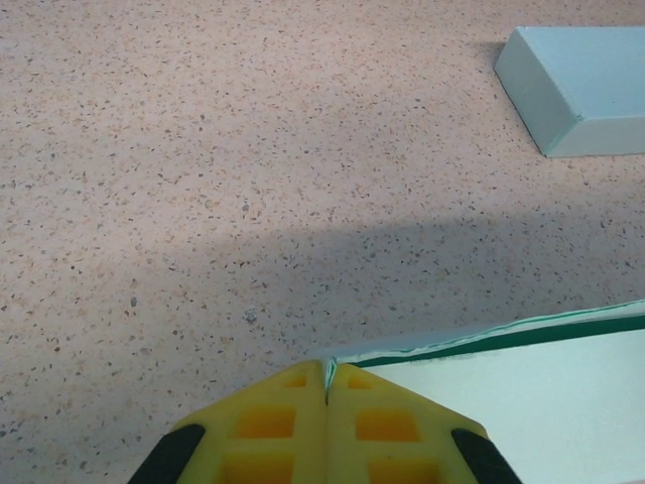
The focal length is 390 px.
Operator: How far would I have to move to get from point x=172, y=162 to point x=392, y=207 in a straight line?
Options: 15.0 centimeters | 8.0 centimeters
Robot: 15.0 centimeters
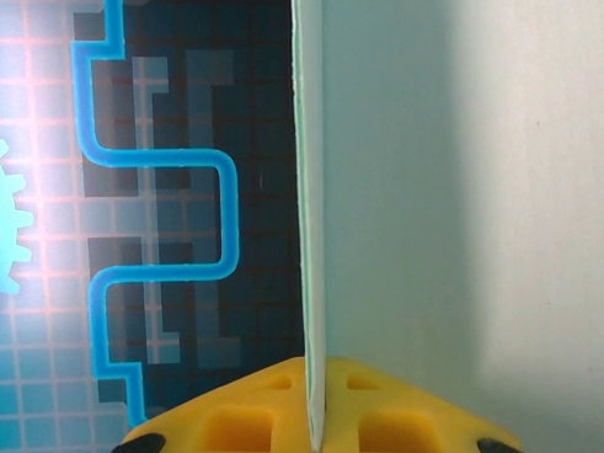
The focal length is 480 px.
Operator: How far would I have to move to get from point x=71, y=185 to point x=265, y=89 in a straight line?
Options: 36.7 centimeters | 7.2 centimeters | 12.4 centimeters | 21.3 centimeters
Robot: 21.3 centimeters
